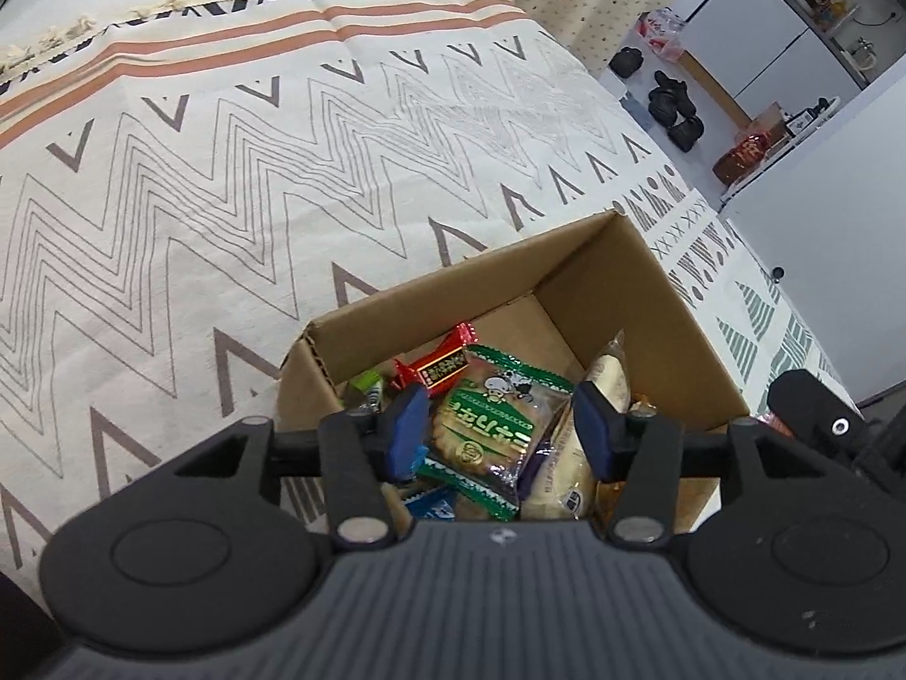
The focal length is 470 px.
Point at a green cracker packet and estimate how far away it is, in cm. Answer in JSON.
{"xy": [497, 412], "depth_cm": 21.7}
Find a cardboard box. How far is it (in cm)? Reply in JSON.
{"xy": [550, 298], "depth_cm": 30.6}
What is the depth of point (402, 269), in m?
0.284
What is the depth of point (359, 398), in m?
0.207
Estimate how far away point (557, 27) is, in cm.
71.0
